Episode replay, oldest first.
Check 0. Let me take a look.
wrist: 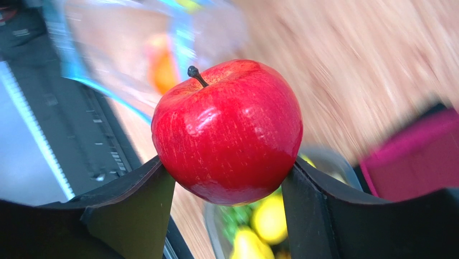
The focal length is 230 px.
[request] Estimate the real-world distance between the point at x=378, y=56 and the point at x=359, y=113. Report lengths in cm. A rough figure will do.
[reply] about 11 cm
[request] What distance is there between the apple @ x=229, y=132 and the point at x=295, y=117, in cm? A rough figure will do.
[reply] about 3 cm
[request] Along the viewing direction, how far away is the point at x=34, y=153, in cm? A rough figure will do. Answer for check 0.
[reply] about 46 cm
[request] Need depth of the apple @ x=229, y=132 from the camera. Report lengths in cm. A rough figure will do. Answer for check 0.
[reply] about 9 cm
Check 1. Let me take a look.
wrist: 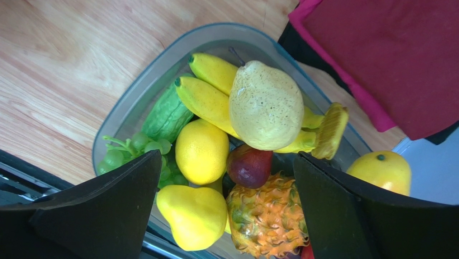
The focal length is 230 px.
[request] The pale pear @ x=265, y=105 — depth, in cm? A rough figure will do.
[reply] about 20 cm
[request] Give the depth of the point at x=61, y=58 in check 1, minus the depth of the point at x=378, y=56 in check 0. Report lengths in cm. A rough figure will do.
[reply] -14 cm
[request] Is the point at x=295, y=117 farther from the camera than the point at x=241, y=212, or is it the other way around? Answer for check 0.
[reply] the point at x=241, y=212
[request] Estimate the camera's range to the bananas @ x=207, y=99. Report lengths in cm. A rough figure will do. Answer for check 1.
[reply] about 24 cm
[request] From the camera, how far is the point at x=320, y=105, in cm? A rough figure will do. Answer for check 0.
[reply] about 43 cm
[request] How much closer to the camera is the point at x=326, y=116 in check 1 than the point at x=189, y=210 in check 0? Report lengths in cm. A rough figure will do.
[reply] 23 cm
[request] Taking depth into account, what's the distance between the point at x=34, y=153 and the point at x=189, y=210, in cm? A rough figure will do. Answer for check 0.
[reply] about 33 cm
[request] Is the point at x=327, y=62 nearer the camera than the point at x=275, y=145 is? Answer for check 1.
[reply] nope
